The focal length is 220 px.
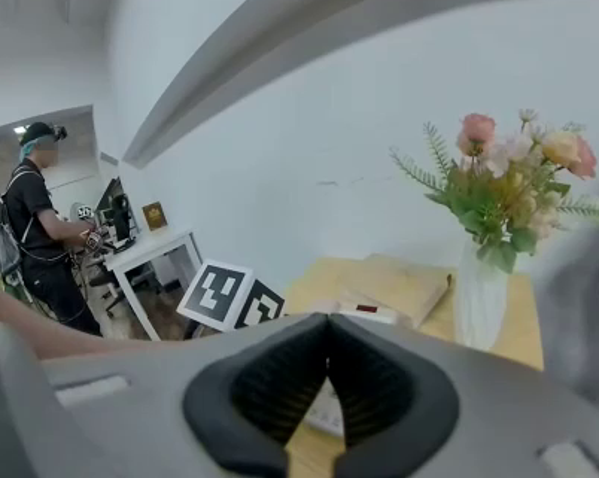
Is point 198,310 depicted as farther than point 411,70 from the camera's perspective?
No

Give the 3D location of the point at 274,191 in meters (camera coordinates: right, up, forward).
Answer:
(-0.091, 0.171, 0.801)

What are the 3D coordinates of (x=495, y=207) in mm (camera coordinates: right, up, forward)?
(187, 24, 167)

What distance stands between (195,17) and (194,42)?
0.277 feet

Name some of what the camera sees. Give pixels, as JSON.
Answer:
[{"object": "person", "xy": [39, 225]}]

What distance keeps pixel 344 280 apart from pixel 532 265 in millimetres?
454

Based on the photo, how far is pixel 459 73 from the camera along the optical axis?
0.994 feet

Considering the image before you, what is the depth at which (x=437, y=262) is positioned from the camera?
0.520 meters

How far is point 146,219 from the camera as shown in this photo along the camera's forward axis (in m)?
1.851

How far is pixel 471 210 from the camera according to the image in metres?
0.191

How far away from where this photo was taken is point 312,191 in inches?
27.16

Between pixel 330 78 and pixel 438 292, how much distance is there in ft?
1.898

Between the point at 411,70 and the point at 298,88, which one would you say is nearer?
the point at 411,70

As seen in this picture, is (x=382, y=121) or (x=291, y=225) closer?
(x=382, y=121)

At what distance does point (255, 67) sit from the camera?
61.2cm

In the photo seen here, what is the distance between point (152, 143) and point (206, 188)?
32.53 inches

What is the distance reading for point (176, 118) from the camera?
1.086m

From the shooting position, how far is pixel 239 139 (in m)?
0.809
